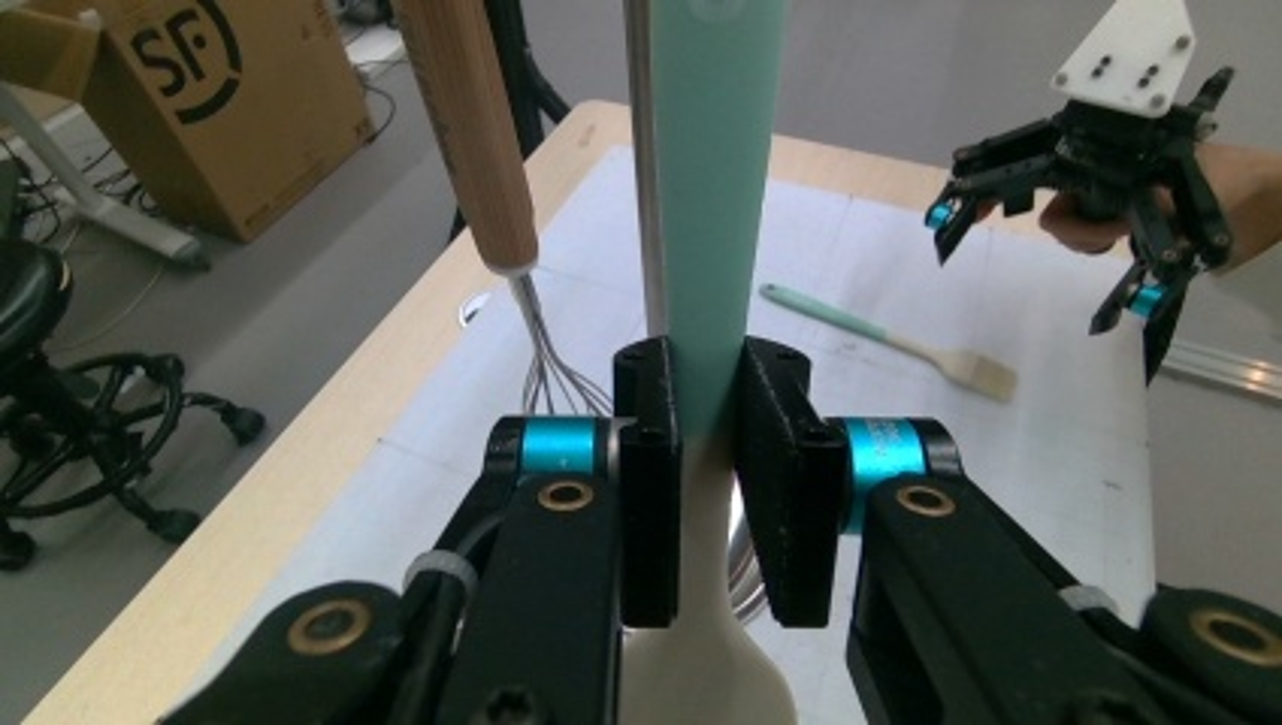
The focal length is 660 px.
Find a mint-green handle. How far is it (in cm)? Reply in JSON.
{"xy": [775, 294], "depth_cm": 54.5}
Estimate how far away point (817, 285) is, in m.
0.554
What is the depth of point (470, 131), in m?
0.146
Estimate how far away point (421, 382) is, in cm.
51.2
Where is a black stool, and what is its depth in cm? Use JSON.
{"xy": [95, 412], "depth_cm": 110.1}
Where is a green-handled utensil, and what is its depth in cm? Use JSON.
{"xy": [969, 370], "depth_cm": 48.8}
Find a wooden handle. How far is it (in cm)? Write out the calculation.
Location: (470, 143)
Edge pixels: (440, 143), (512, 122)
Span in the image = √((512 - 440)² + (143 - 122)²) = 75 px
True span ≈ 1.7 cm
Depth = focal length · true span / span in the image = 660 · 1.7 / 75 = 15.0 cm
